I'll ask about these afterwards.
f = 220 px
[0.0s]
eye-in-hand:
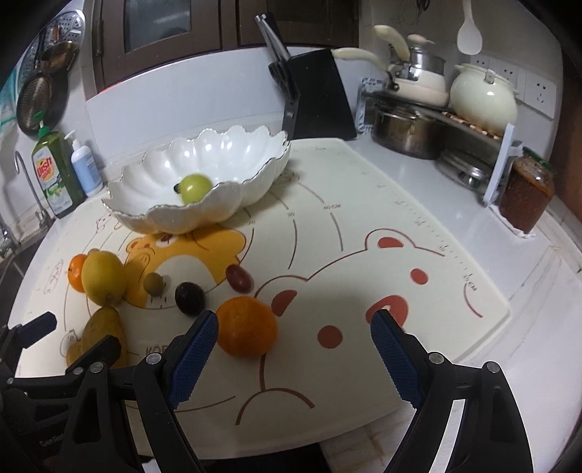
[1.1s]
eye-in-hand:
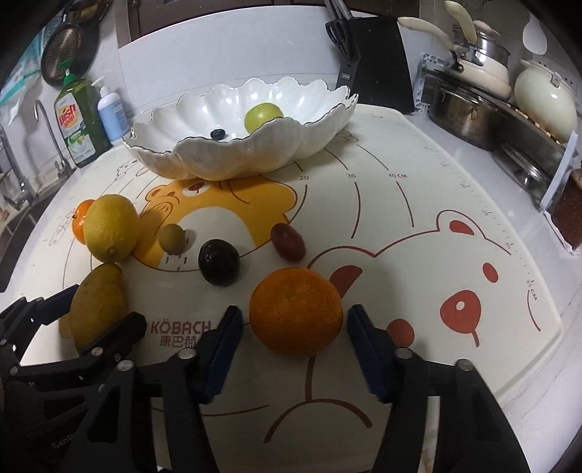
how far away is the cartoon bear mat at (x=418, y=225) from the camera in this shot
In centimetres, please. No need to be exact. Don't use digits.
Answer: seventeen centimetres
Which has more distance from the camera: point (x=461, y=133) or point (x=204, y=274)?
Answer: point (x=461, y=133)
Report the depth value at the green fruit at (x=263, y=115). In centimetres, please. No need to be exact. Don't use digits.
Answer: twenty-three centimetres
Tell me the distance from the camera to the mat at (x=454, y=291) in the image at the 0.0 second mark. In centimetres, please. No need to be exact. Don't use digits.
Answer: nineteen centimetres
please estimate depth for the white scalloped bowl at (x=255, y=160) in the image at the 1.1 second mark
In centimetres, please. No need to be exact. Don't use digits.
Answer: seventeen centimetres
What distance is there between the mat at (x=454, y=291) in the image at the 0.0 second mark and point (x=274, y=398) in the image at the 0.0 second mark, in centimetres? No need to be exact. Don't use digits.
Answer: twenty centimetres
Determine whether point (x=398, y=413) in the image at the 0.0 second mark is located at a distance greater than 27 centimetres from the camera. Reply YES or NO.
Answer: NO
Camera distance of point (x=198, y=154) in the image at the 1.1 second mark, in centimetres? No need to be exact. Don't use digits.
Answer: fourteen centimetres
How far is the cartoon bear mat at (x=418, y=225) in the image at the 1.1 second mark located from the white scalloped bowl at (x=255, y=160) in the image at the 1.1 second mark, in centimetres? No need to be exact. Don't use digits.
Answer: fifteen centimetres
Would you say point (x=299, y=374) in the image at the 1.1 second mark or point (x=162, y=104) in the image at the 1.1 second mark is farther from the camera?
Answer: point (x=162, y=104) in the image at the 1.1 second mark
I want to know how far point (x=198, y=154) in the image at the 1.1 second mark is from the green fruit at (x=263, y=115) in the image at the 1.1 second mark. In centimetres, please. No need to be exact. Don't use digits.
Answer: thirteen centimetres
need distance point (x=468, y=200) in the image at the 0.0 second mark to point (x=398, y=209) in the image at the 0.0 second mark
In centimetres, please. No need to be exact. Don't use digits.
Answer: nineteen centimetres
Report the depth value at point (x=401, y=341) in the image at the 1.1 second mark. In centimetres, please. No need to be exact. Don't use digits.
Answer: eleven centimetres
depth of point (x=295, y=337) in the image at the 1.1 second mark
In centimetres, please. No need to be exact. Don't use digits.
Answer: nine centimetres
